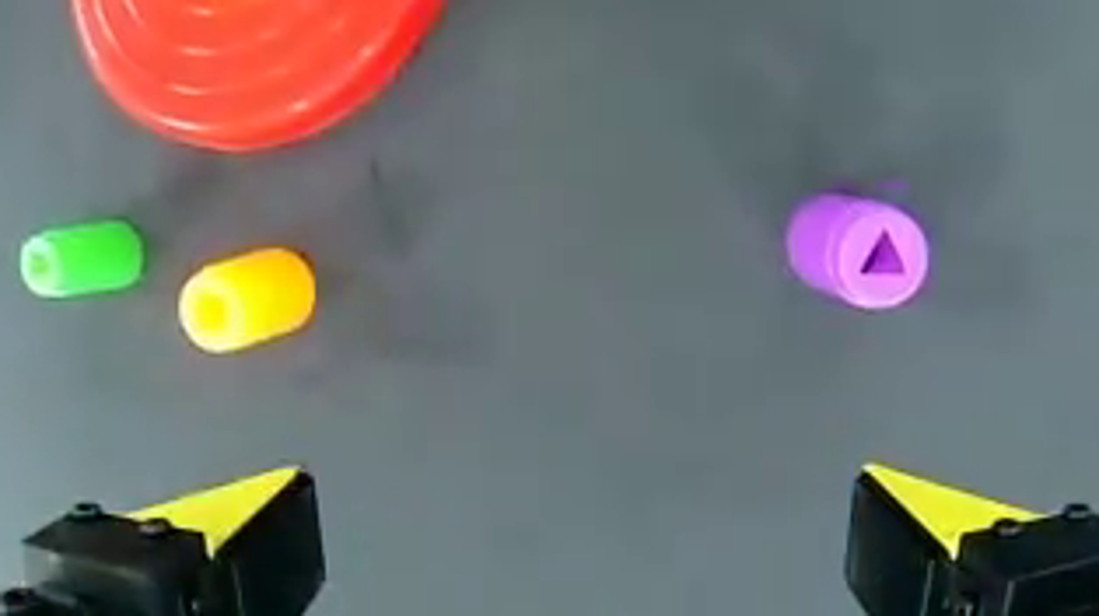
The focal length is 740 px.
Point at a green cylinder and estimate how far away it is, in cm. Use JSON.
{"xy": [78, 260], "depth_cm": 22.3}
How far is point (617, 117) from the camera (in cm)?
26.2
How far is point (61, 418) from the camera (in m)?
0.274
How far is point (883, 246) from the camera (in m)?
0.214
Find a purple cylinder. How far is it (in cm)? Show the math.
Position in the image: (855, 246)
Opposite edges: (847, 301), (867, 202)
Apparent size = √((867 - 847)² + (301 - 202)²) = 101 px
Physical size ≈ 3.1 cm
Distance = focal length · physical size / apparent size = 740 · 3.1 / 101 = 22.7 cm
